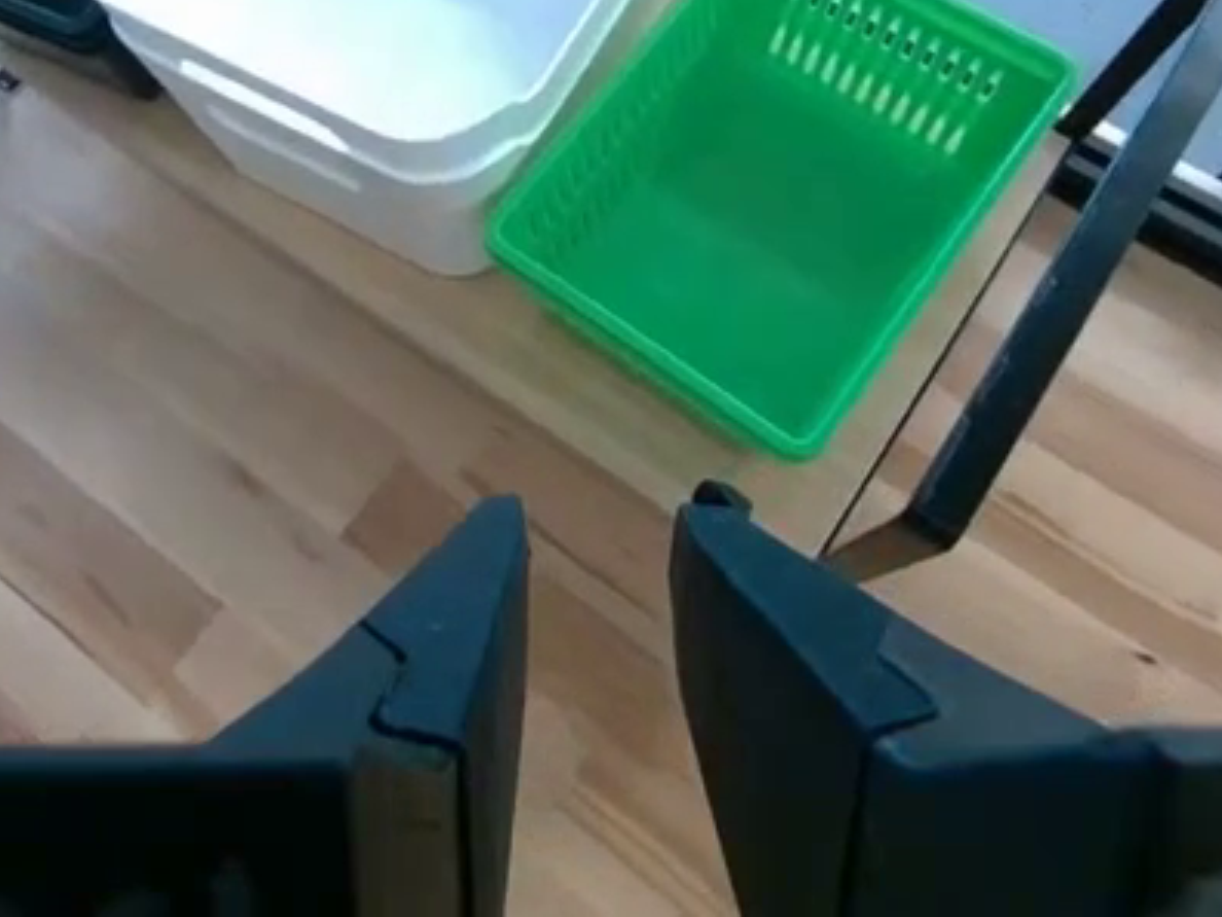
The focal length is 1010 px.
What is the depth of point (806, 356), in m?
0.338
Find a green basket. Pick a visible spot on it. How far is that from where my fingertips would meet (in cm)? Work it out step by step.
Where the fingertips would meet: at (606, 536), depth ≈ 10.9 cm
Green basket: at (742, 217), depth ≈ 35.5 cm
Ahead = object depth - fingertip depth = 35.5 - 10.9 = 24.6 cm
Right of the fingertips ≈ 7.2 cm
Down from the fingertips ≈ -7.1 cm
Distance = √(ahead² + right² + down²) = √(24.6² + 7.2² + (-7.1)²) = 26.6 cm
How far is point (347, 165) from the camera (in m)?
0.290
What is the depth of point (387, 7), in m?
0.397
